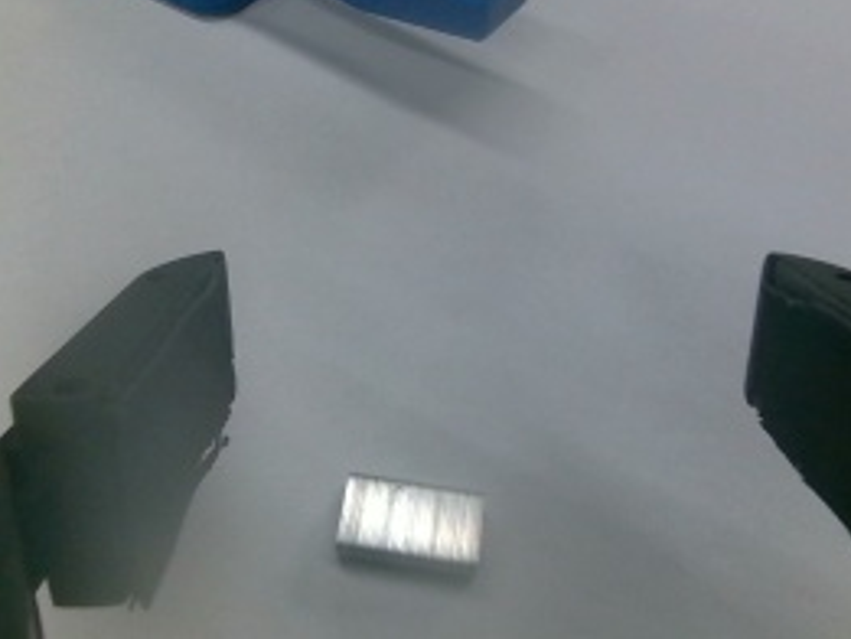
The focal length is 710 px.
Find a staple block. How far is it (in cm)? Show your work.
Position in the image: (412, 526)
Endpoints: (341, 514), (480, 537)
Size in the image = √((480 - 341)² + (537 - 514)²) = 141 px
Physical size ≈ 2.4 cm
Depth = focal length · physical size / size in the image = 710 · 2.4 / 141 = 12.1 cm
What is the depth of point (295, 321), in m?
0.152
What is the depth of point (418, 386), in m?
0.144
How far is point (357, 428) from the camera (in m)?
0.138
